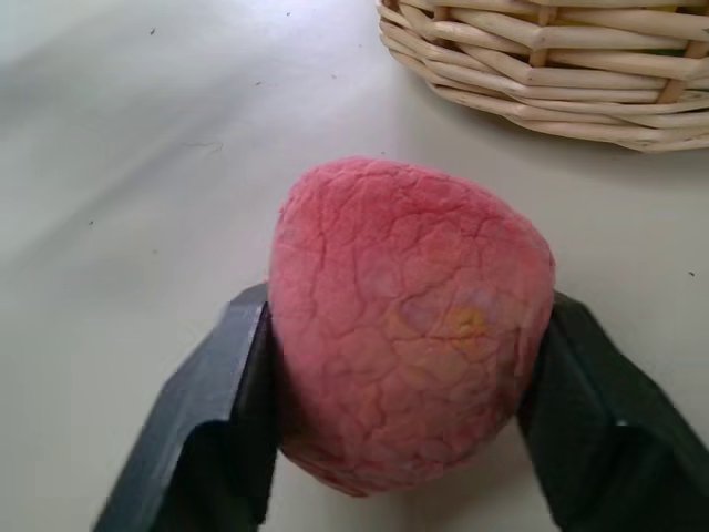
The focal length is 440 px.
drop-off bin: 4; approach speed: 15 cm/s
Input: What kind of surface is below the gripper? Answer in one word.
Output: Table
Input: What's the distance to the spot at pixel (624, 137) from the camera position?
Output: 12.8 centimeters, roughly.
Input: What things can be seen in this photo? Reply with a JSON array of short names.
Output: ["toy peach", "wicker basket", "gripper jaws", "table"]
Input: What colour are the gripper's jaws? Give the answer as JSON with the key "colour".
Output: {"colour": "black"}
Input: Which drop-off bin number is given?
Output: Bin 4
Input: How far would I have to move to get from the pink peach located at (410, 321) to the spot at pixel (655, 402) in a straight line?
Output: Best guess: 3.6 centimeters.
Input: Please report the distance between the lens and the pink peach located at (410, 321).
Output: It's about 6.4 centimeters away.
